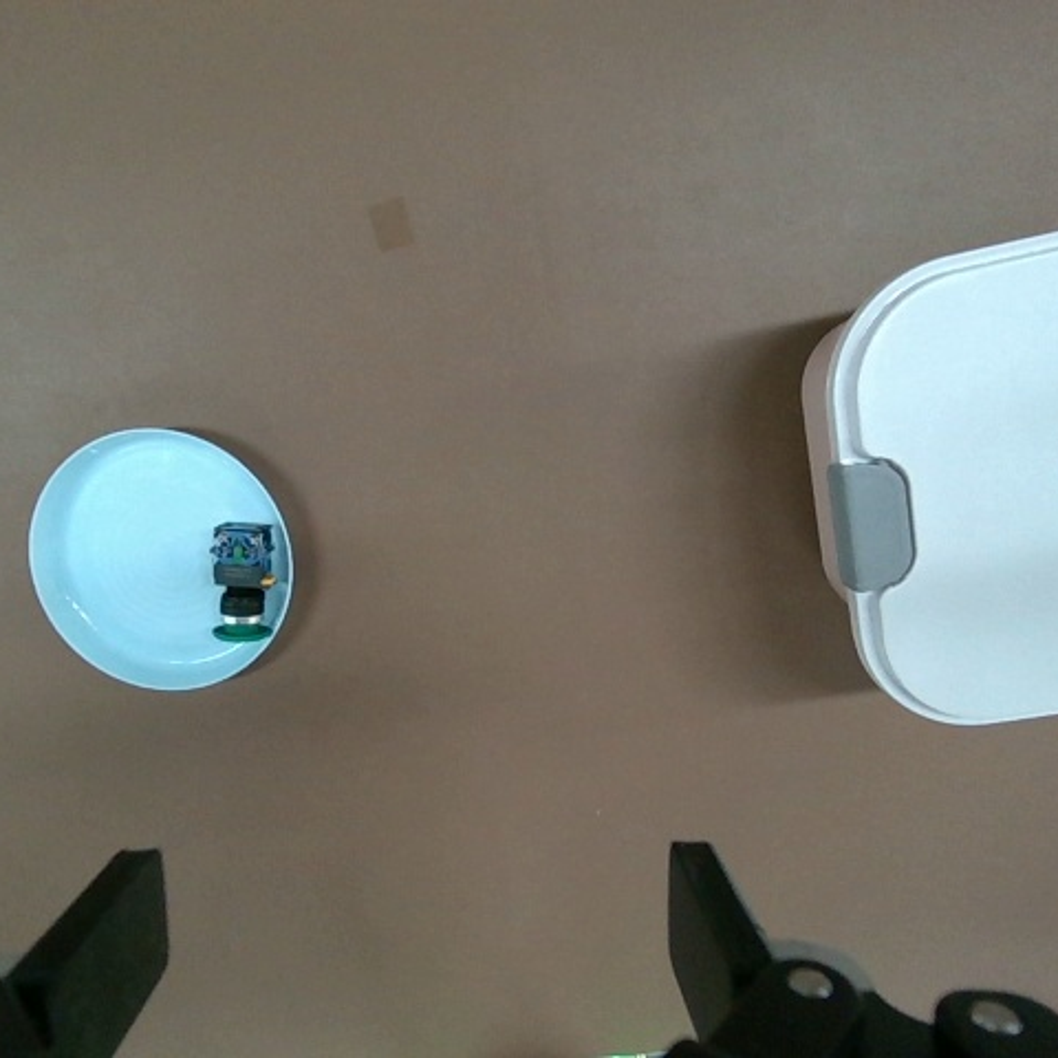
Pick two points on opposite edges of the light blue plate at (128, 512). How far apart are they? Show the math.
True size ≈ 18.3 cm
Edges: (160, 430), (160, 688)
Size in the image = 688 - 430 = 258 px
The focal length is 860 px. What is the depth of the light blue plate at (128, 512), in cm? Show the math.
Depth = focal length × true size / size in the image = 860 × 18.3 / 258 = 61.0 cm
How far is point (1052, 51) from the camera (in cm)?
50.5
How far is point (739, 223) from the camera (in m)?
0.535
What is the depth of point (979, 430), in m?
0.404
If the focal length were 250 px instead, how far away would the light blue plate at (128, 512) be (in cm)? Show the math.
Depth = focal length × true size / size in the image = 250 × 18.3 / 258 = 17.7 cm
